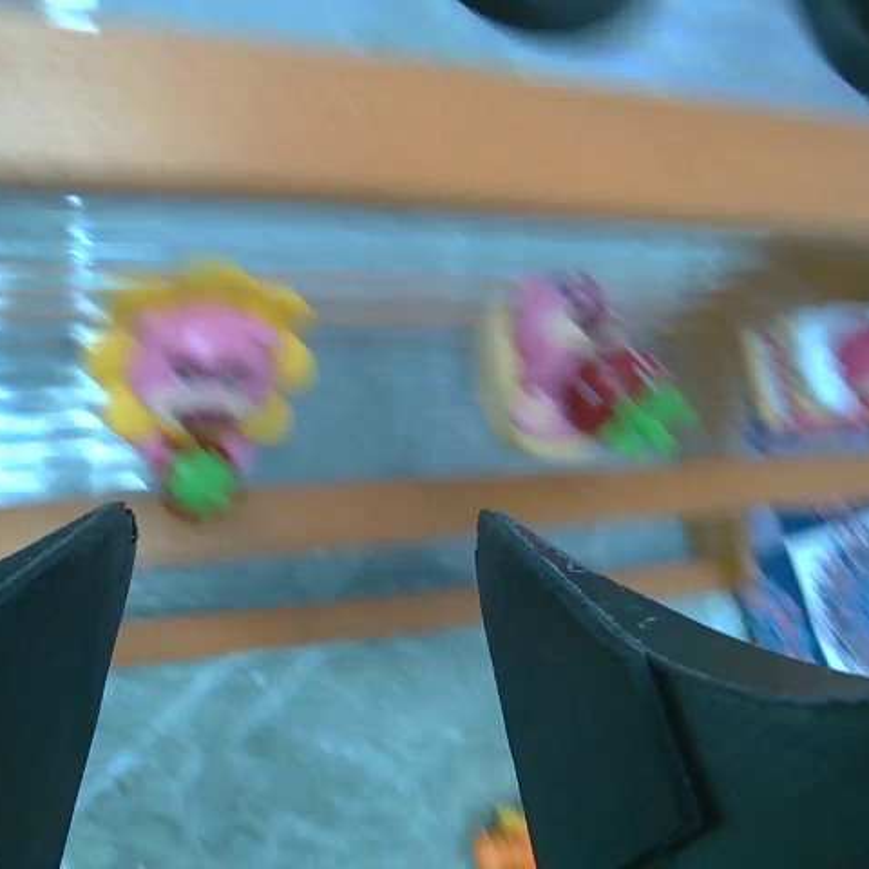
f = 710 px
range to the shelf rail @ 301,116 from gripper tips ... 3 in
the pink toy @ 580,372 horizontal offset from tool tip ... right 3 in
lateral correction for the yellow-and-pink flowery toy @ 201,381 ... left 1 in
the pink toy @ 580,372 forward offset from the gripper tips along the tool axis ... 3 in
